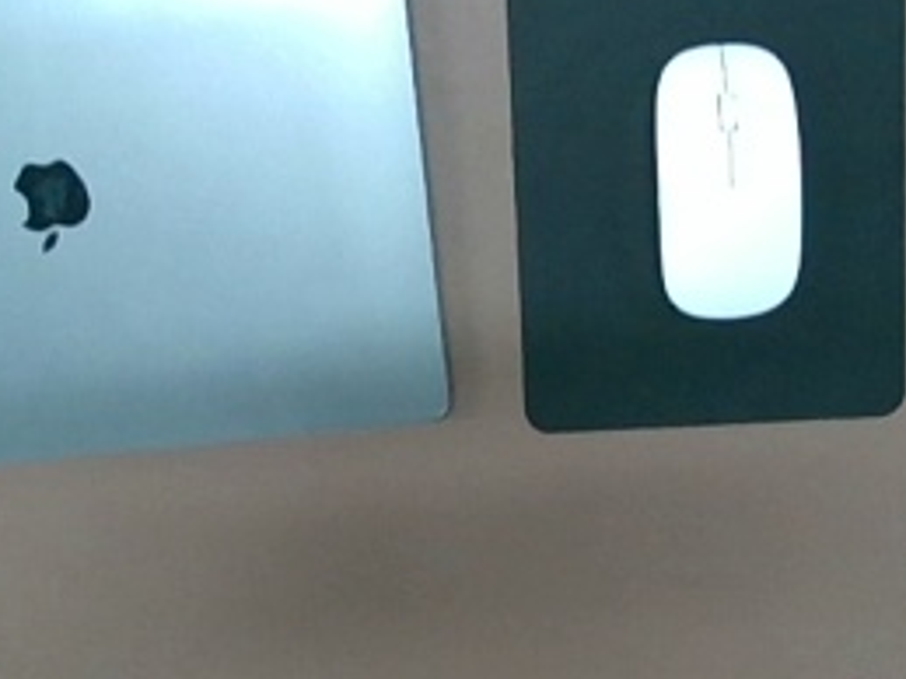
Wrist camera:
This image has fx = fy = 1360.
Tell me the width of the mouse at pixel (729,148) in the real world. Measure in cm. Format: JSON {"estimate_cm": 5.8}
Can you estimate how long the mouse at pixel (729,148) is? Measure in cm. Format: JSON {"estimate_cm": 11.6}
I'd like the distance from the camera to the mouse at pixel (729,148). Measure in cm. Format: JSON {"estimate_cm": 56.4}
